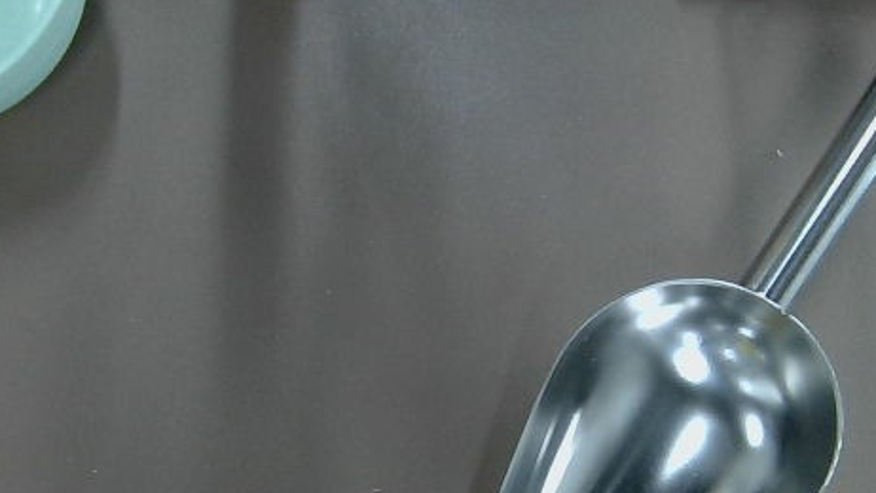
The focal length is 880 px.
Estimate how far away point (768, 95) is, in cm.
34.3
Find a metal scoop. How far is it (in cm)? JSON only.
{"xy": [679, 442], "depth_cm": 30.5}
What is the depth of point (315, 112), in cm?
34.3
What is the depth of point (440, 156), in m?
0.341
